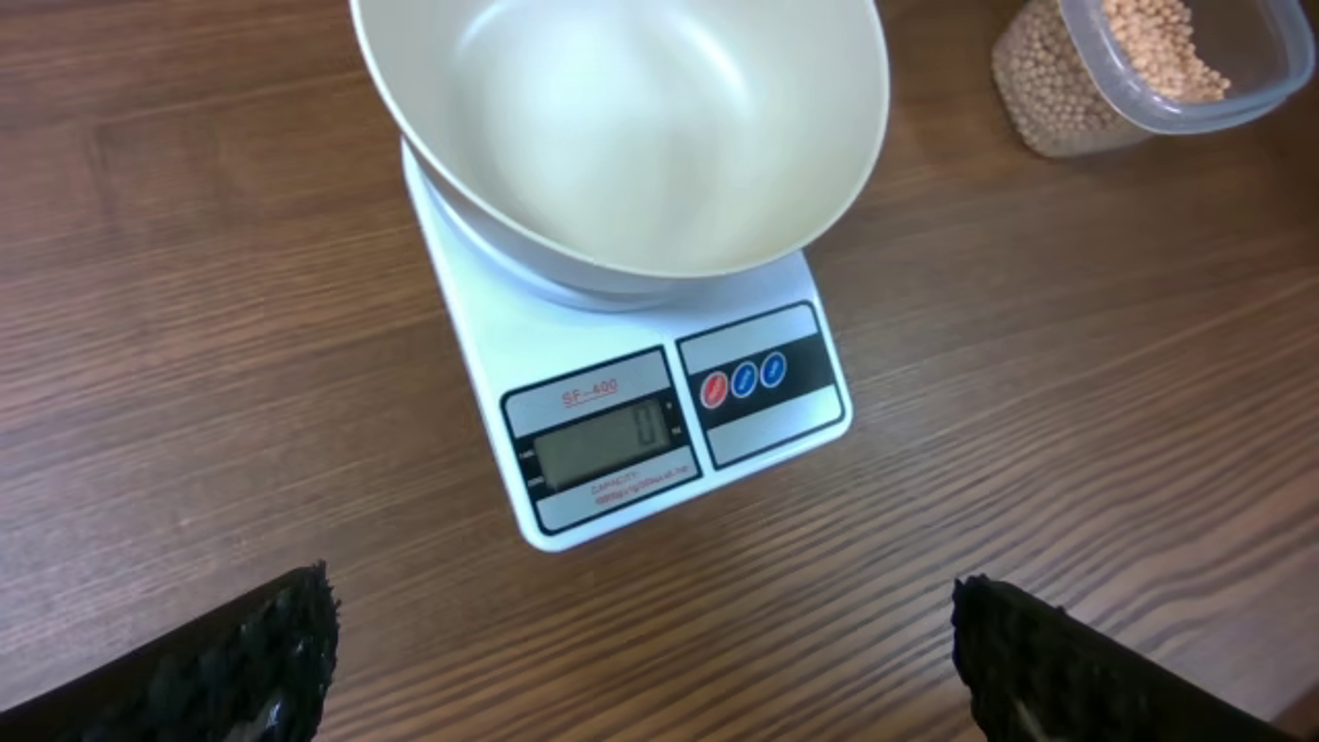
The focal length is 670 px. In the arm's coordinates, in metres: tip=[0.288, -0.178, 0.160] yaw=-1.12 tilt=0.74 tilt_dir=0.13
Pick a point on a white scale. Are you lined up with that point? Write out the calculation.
White scale: pixel (648, 402)
Spot straight below the gripper: (531, 563)
Gap right in the picture ~ 0.040 m
Gap up in the picture ~ 0.060 m
Picture right, in the arm's axes = (cos(yaw), sin(yaw)) = (cos(-1.12), sin(-1.12)) = (0.436, -0.900)
Picture up, in the arm's axes = (-sin(yaw), cos(yaw)) = (0.900, 0.436)
Move = gap right * picture right + gap up * picture up = 0.040 * (0.436, -0.900) + 0.060 * (0.900, 0.436) = (0.071, -0.010) m
New position = tip + move = (0.288, -0.178) + (0.071, -0.010) = (0.359, -0.188) m
Distance to move = sqrt(0.071**2 + (-0.010)**2) = 0.072 m
Lined up (within 0.02 m)? 0.072 >= 0.02, so no
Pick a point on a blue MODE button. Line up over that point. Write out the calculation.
Blue MODE button: pixel (775, 363)
Spot straight below the gripper: (531, 563)
Gap right in the picture ~ 0.096 m
Gap up in the picture ~ 0.081 m
Picture right, in the arm's axes = (cos(yaw), sin(yaw)) = (cos(-1.12), sin(-1.12)) = (0.436, -0.900)
Picture up, in the arm's axes = (-sin(yaw), cos(yaw)) = (0.900, 0.436)
Move = gap right * picture right + gap up * picture up = 0.096 * (0.436, -0.900) + 0.081 * (0.900, 0.436) = (0.115, -0.051) m
New position = tip + move = (0.288, -0.178) + (0.115, -0.051) = (0.403, -0.229) m
Distance to move = sqrt(0.115**2 + (-0.051)**2) = 0.126 m
Lined up before the move (within 0.02 m)? 0.126 >= 0.02, so no
